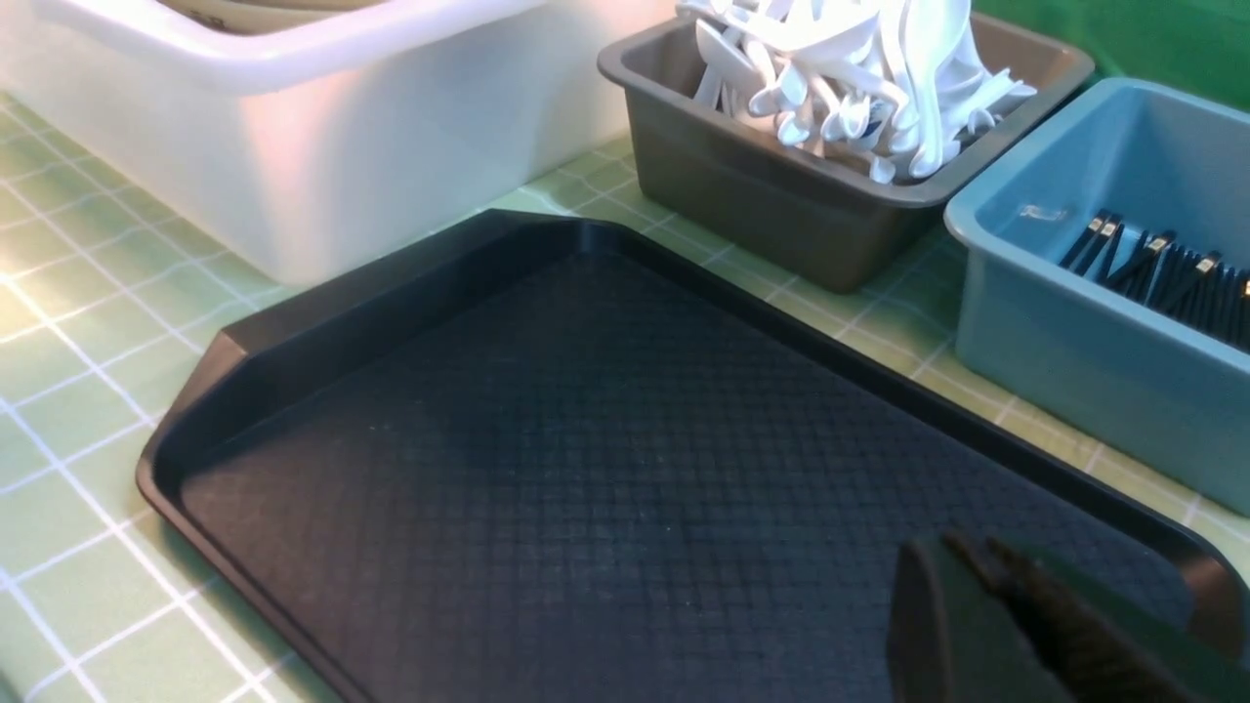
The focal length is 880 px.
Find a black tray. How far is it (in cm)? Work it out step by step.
Position in the image: (585, 460)
Opposite edges: (141, 456), (1054, 456)
Size in pixels = 1054 - 141 = 913 px
Actual size ~ 40.7 cm
Distance = focal length * actual size / size in pixels = 880 * 40.7 / 913 = 39.2 cm
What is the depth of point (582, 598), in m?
0.354
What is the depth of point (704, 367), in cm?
46.5
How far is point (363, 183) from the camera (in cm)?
47.0
